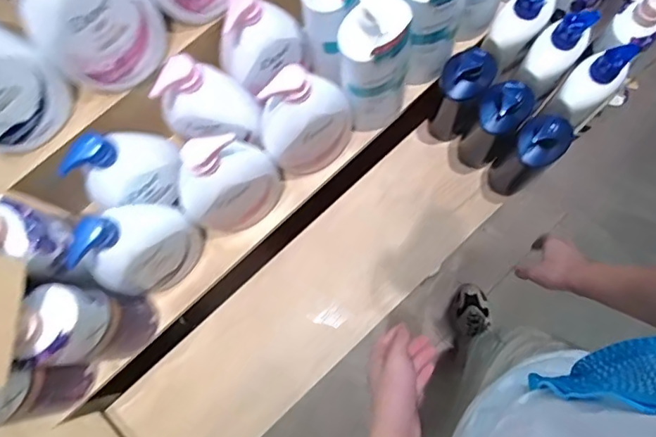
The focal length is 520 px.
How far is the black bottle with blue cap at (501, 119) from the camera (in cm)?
81.2
